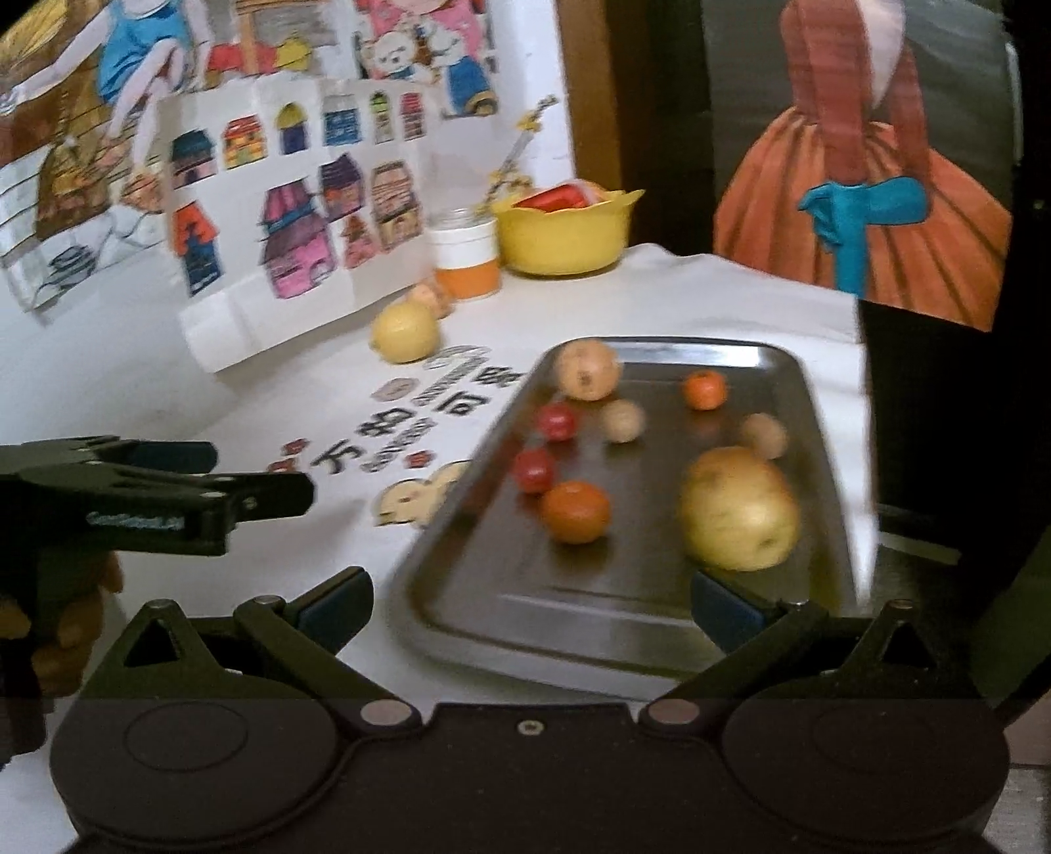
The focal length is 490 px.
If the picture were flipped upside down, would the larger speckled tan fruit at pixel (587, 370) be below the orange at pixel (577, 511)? yes
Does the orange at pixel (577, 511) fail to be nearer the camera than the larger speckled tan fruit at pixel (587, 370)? no
